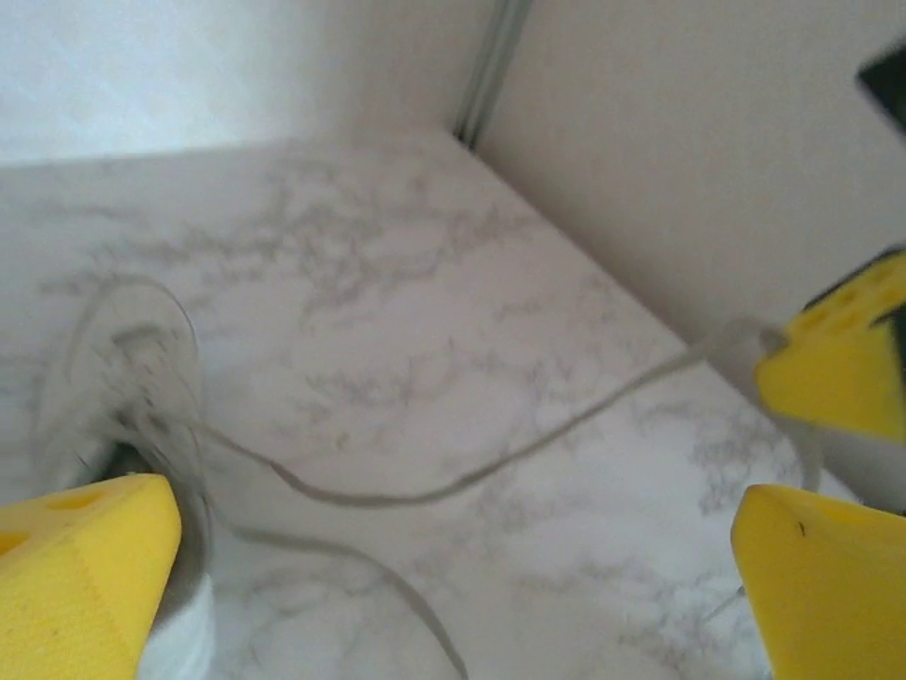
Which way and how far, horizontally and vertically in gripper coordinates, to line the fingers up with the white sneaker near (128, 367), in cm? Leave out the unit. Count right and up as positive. [-19.0, -9.8]
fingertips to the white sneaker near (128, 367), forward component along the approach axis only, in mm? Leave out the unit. 195
